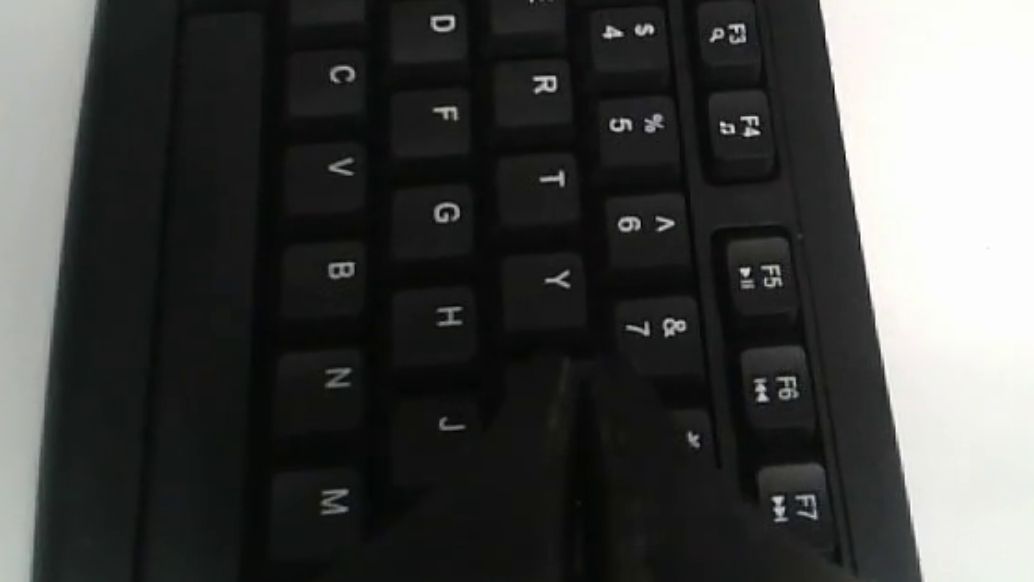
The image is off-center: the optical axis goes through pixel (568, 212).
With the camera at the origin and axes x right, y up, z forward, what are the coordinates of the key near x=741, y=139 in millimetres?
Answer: [31, 13, 164]
